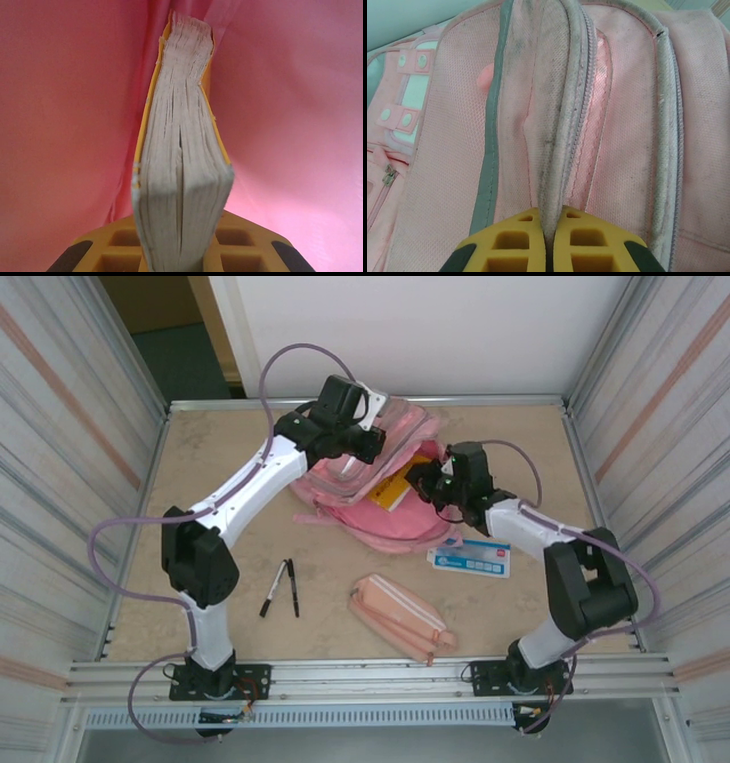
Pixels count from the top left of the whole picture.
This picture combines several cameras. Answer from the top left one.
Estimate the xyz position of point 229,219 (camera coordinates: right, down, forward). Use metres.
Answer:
(0.017, 0.029, 0.075)

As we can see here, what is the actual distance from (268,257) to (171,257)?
25 millimetres

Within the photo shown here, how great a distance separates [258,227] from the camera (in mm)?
71

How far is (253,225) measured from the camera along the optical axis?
72 mm

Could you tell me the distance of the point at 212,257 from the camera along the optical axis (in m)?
0.056

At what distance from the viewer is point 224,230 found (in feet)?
0.235

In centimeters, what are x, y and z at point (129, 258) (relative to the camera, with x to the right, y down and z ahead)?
(-1.3, 3.3, 5.9)

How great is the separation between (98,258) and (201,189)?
0.107 ft

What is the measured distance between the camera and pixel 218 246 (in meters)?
0.060

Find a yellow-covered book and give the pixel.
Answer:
(179, 170)

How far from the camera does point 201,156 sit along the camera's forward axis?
0.053 m

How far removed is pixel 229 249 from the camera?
5.9cm

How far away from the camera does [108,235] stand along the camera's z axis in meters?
0.066
